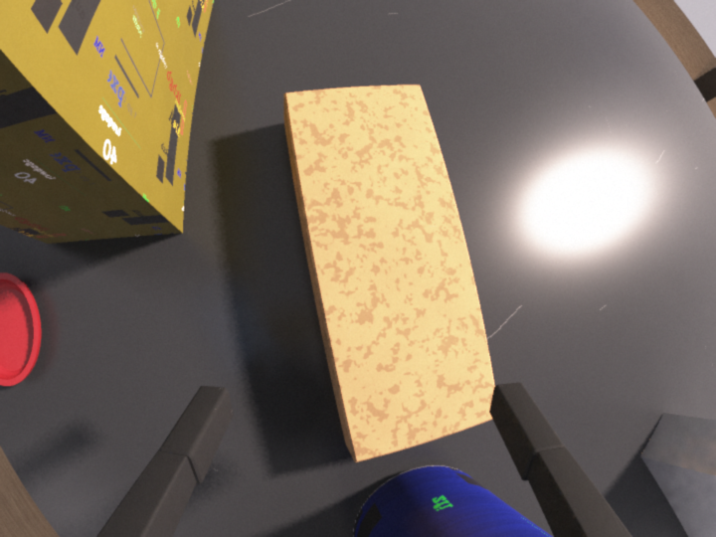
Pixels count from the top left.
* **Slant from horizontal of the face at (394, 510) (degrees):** 90°
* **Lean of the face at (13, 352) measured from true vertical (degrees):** 90°
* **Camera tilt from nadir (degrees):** 13°
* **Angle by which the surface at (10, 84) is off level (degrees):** 90°
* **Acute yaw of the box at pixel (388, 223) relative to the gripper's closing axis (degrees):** 79°
